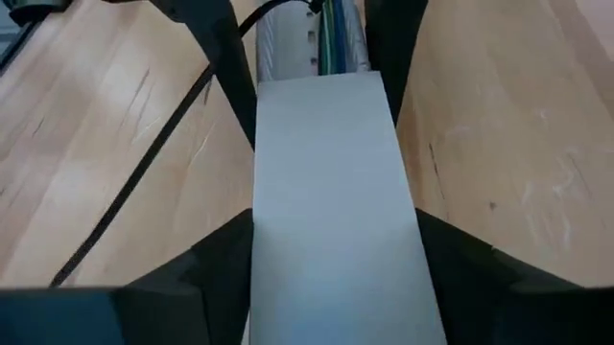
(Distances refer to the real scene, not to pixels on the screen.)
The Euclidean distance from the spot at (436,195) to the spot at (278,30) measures 10.5 cm.
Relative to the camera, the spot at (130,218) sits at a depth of 16.5 cm.
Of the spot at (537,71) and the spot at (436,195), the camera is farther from the spot at (537,71).
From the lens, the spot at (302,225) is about 8.9 cm away.
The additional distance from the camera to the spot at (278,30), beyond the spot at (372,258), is 5.9 cm.
